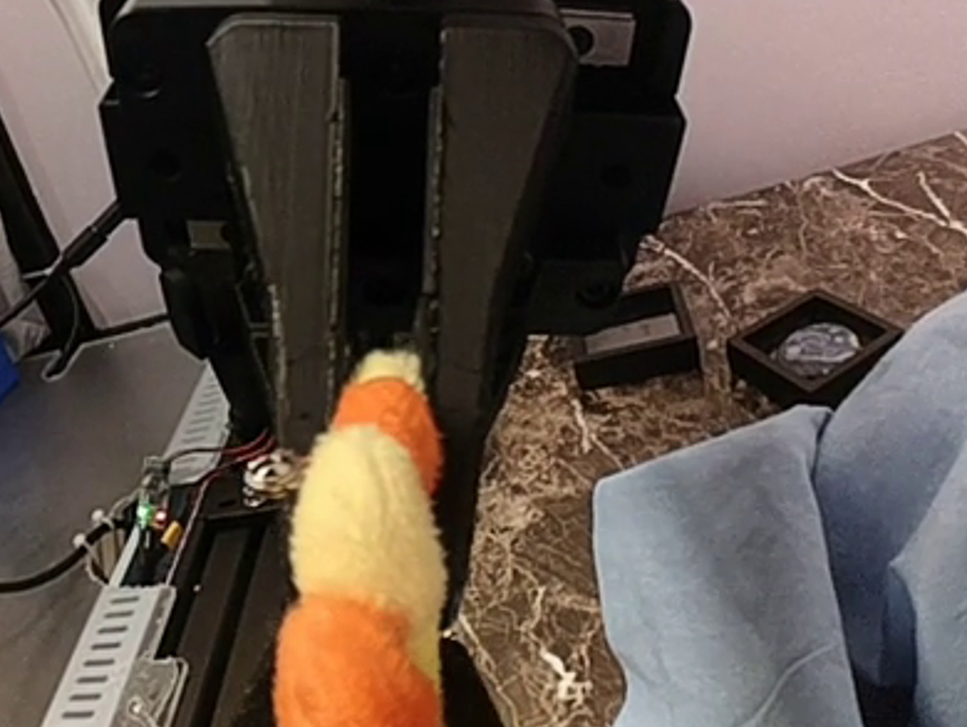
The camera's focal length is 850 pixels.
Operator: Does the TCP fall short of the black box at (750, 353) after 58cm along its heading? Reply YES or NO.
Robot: NO
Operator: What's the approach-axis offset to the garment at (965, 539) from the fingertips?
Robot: 0.061m
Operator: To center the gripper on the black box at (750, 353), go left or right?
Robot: right
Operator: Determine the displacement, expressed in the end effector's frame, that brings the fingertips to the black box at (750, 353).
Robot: 0.193m to the right, 0.135m down, 0.276m forward
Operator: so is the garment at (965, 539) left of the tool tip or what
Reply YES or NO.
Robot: NO
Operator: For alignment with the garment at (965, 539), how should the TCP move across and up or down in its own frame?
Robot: 0.152m to the right, 0.054m down
